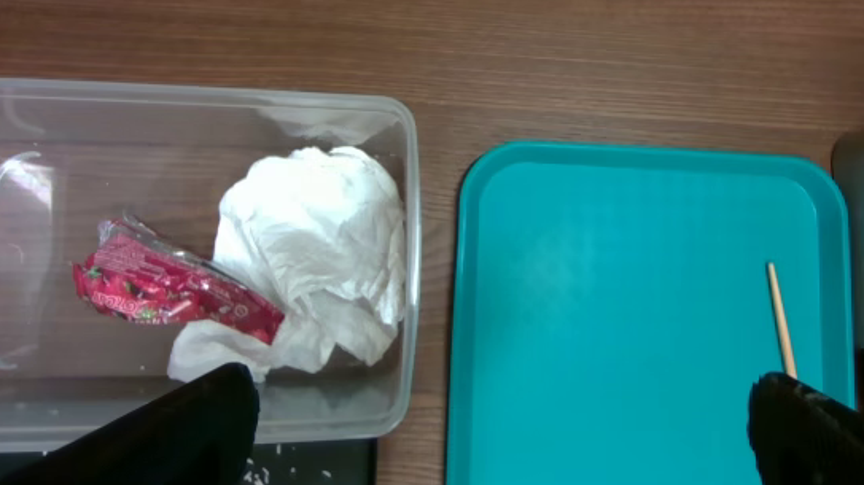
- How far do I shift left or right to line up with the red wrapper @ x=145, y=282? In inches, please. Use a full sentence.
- In the left-right direction, the red wrapper @ x=145, y=282 is displaced from the claw by 9.0 inches to the left.
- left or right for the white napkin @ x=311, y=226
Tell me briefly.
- The white napkin @ x=311, y=226 is positioned to the gripper's left.
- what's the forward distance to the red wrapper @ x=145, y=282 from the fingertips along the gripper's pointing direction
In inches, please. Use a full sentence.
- Looking down the gripper's axis, the fingertips are behind the red wrapper @ x=145, y=282 by 7.8 inches.
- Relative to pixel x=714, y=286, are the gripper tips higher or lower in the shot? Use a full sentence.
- The gripper tips are lower in the shot.
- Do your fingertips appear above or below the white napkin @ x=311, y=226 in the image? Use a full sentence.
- In the image, the fingertips are below the white napkin @ x=311, y=226.
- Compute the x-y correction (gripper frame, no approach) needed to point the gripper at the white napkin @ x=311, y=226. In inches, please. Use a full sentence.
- The gripper should go 5.2 inches to the left and 3.5 inches down.
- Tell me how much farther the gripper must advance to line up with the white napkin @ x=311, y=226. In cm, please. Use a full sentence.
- The fingertips would draw level with the white napkin @ x=311, y=226 after a forward move of 23.6 centimeters.
